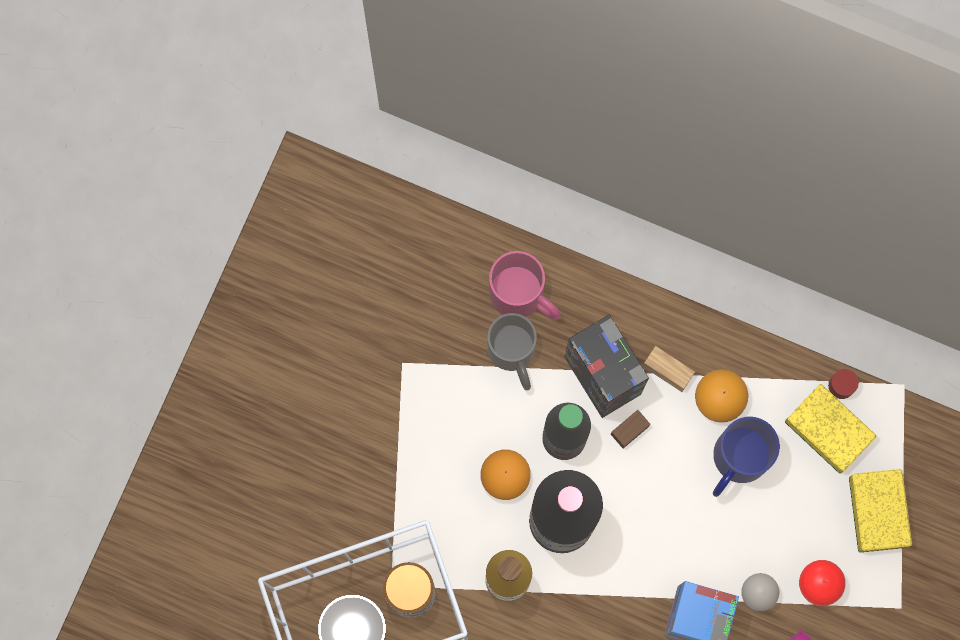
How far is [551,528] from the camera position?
301.8 centimetres

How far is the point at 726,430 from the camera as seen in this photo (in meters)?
3.182

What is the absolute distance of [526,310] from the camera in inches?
128.50

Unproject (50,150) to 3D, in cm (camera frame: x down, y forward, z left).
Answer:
(-29.5, 420.4, 74.7)

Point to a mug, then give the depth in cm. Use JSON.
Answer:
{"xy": [512, 344], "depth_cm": 330.1}

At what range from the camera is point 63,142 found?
165.60 inches

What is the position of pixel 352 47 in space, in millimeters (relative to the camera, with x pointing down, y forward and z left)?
(-478, 4236, 223)

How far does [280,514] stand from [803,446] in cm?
71.5

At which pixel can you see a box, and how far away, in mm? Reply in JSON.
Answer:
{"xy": [605, 366], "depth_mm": 3138}

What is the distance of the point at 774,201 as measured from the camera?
146.08 inches

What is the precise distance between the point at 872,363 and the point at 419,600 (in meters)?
1.297

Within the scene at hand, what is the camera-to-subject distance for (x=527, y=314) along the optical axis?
3.301 metres

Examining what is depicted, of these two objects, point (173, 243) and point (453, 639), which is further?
point (173, 243)

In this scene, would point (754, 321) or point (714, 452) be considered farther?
point (754, 321)

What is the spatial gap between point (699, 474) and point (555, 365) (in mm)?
245

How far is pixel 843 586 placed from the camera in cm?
320.7

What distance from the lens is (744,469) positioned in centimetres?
327.2

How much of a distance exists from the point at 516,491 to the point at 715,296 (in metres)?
1.041

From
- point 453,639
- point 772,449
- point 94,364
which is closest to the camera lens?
point 453,639
